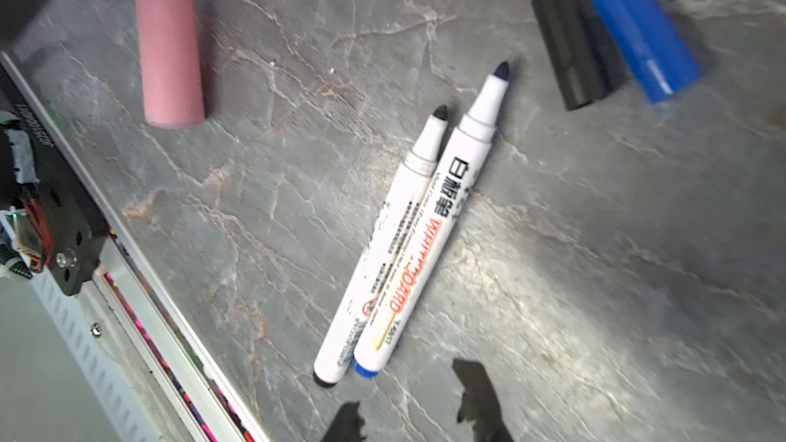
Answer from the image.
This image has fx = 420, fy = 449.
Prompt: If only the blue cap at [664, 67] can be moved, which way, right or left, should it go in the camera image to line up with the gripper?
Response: left

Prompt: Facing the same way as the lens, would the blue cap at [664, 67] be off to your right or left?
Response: right

